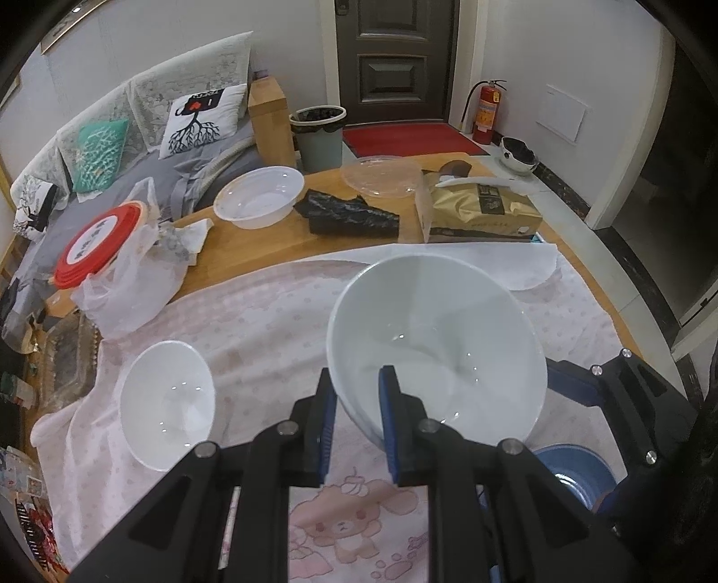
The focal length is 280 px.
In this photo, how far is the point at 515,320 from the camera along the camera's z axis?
142 millimetres

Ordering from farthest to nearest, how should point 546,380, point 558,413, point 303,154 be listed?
point 303,154, point 558,413, point 546,380

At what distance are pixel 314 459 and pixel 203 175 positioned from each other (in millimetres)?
936

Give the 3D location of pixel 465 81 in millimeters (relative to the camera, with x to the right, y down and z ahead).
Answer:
(750, -1549, 1346)

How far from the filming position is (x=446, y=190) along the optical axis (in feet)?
0.995

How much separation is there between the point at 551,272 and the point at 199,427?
457mm

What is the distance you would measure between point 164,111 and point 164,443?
4.802 ft

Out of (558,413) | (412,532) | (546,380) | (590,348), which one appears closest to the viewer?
(546,380)

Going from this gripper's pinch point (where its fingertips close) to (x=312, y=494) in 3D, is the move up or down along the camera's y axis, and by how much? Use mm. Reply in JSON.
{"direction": "down", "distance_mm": 130}

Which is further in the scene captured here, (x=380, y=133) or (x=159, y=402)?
(x=380, y=133)

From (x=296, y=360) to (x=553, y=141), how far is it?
5.837ft

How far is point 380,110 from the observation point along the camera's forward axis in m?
1.587

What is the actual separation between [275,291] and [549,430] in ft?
1.108

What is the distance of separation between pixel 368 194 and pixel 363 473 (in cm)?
37.6

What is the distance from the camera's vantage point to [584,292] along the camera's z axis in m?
0.288

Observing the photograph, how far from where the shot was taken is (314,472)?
66 millimetres

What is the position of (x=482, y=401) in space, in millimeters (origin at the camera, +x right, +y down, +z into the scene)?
(75, 59, 146)

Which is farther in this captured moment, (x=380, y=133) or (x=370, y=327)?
(x=380, y=133)

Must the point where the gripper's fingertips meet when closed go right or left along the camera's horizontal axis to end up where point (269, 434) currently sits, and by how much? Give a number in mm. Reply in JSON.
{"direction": "left", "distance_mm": 27}

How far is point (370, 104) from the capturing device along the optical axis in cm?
152.9

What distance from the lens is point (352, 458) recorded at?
0.211 metres

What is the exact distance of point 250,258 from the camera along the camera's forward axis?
345mm

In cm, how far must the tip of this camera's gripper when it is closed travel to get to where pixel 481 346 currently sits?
8.3

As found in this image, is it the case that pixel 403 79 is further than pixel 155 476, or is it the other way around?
pixel 403 79

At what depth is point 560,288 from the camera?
297 millimetres

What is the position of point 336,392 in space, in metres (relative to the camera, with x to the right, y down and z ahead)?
(-0.008, 0.035, 0.104)

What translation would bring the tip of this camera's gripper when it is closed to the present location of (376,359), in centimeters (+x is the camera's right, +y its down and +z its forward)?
(1.1, -0.2, 2.5)
